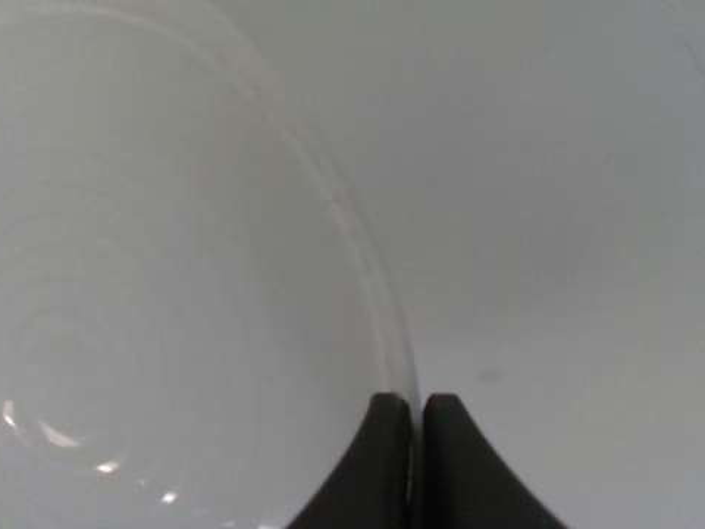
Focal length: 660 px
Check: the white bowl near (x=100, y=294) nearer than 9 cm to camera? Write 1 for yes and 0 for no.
0

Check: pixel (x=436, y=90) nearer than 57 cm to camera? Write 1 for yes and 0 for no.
1

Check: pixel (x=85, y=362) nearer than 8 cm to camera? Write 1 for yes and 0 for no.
0

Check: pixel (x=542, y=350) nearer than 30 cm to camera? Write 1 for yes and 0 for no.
1

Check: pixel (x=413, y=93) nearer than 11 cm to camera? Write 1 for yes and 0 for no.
0

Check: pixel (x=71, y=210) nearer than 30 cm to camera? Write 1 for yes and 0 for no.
1

